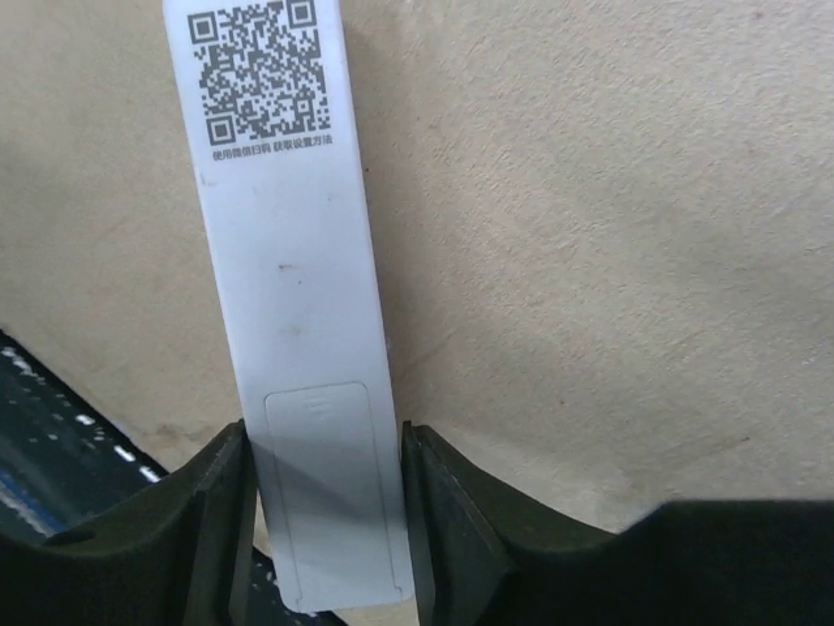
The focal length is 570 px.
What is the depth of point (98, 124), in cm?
17.0
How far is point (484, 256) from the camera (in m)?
0.141
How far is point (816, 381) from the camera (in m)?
0.123
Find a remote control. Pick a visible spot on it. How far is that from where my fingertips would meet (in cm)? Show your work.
Where the fingertips would meet: at (332, 421), depth ≈ 14.8 cm
Remote control: at (292, 260), depth ≈ 12.0 cm
Ahead = object depth − fingertip depth = 12.0 − 14.8 = -2.8 cm
Right of the fingertips ≈ -0.8 cm
Down from the fingertips ≈ -3.9 cm
Straight-line distance = √(ahead² + right² + down²) = √((-2.8)² + (-0.8)² + (-3.9)²) = 4.9 cm
